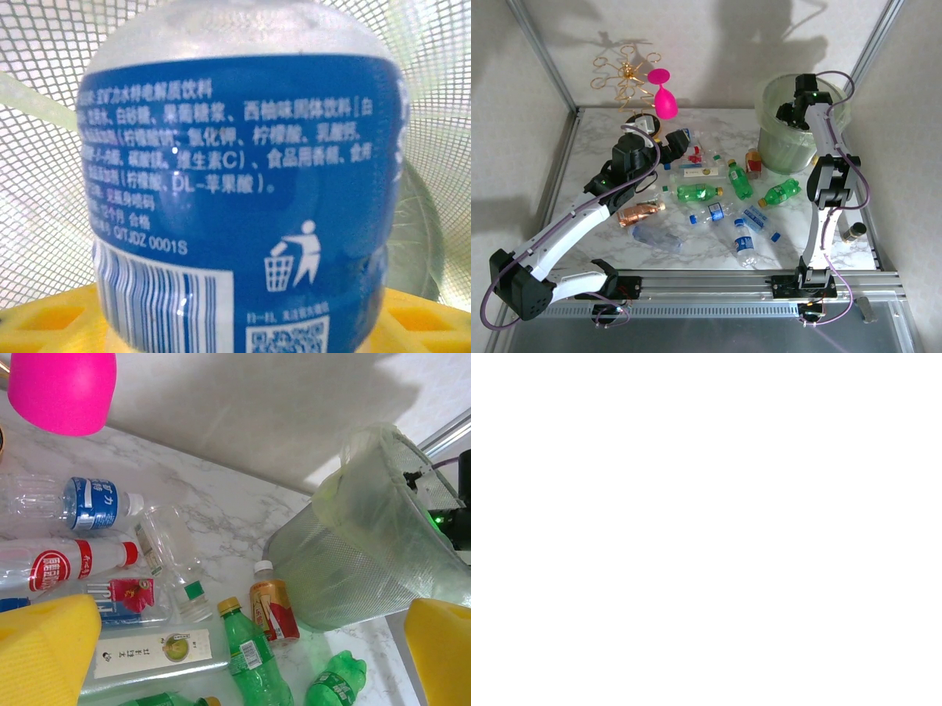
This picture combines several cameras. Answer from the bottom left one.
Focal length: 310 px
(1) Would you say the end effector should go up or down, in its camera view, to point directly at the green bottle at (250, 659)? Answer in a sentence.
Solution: In the camera picture, the jaws need to travel toward the green bottle at (250, 659) by going down.
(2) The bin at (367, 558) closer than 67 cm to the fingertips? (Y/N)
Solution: Y.
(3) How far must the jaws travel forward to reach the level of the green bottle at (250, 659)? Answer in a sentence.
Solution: The remaining forward travel before the fingers are even with the green bottle at (250, 659) is 17.3 cm.
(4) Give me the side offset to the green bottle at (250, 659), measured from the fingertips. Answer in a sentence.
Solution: The horizontal offset in the image from the tool tip to the green bottle at (250, 659) is 0.2 cm to the left.
